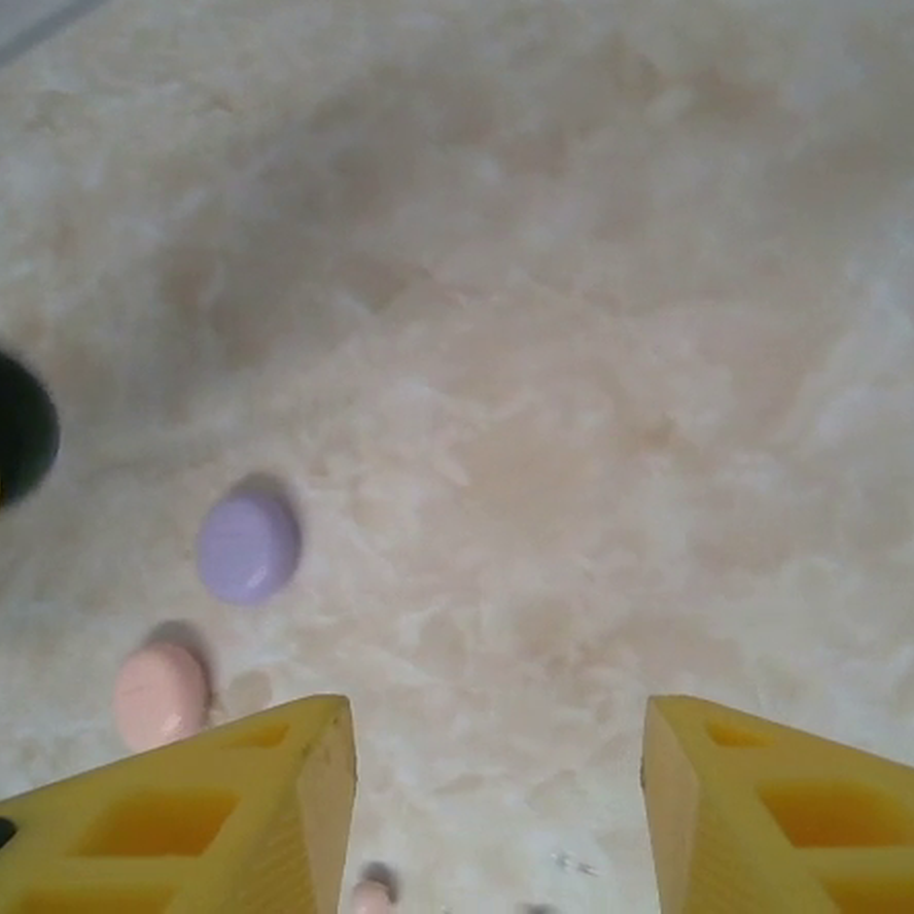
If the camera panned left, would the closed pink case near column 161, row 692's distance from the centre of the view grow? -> no
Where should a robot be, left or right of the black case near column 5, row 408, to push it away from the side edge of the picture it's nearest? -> left
